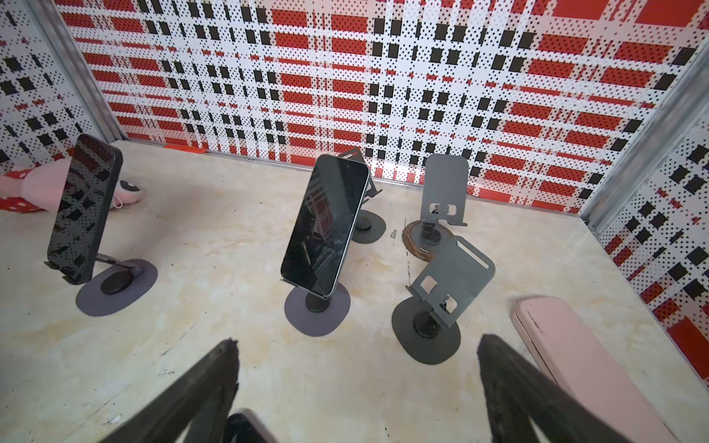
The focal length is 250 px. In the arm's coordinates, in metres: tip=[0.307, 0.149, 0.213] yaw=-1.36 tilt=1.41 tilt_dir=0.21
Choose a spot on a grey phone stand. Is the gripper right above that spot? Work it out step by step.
Grey phone stand: pixel (424, 236)
Going straight down, the gripper lands: below the picture
Offset right in the picture: about 0.125 m
Offset up in the picture: about 0.277 m
Picture right, in the arm's axes = (cos(yaw), sin(yaw)) = (cos(-1.36), sin(-1.36)) = (0.209, -0.978)
Picture up, in the arm's axes = (-sin(yaw), cos(yaw)) = (0.978, 0.209)
Move = offset right * picture right + offset up * picture up = 0.125 * (0.209, -0.978) + 0.277 * (0.978, 0.209) = (0.297, -0.064) m
Target = tip + move = (0.307, 0.149) + (0.297, -0.064) = (0.604, 0.085) m
Length of the move = sqrt(0.297^2 + (-0.064)^2) = 0.304 m
Lined up (within 0.02 m)? 0.304 >= 0.02, so no
